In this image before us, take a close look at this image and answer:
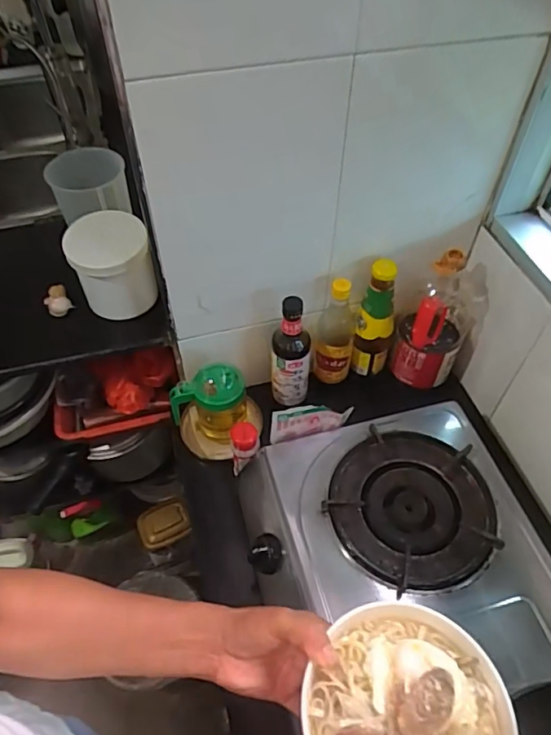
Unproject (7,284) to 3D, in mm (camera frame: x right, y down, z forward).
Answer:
(-852, -263, 1679)

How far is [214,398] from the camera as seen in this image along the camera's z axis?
84.8 centimetres

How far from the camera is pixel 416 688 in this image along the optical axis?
380 mm

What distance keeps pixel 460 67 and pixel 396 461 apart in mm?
538

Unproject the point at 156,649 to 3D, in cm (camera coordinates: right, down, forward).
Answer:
(-9.9, 23.3, 43.6)

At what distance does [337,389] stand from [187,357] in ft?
1.155

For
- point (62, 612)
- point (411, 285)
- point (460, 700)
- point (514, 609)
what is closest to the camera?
point (460, 700)

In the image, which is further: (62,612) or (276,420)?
(276,420)

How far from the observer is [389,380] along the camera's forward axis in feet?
3.596

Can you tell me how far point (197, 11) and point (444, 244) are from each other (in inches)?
20.37

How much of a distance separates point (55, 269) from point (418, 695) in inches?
62.36

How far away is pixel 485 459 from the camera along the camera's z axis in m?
0.818

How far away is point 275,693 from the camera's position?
1.482 ft

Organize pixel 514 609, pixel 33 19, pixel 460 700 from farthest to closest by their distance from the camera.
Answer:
pixel 33 19, pixel 514 609, pixel 460 700

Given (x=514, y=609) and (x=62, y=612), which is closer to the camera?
(x=62, y=612)

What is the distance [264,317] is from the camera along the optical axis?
2.917 feet

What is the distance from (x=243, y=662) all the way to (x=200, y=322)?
0.568 meters

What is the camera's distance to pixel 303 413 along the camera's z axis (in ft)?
2.581

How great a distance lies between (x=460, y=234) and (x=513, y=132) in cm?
16.6

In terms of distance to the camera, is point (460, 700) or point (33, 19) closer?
point (460, 700)

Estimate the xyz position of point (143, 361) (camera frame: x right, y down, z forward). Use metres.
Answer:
(-0.248, -0.012, 0.992)

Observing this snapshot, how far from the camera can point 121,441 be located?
1.159m

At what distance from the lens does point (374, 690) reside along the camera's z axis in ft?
1.283
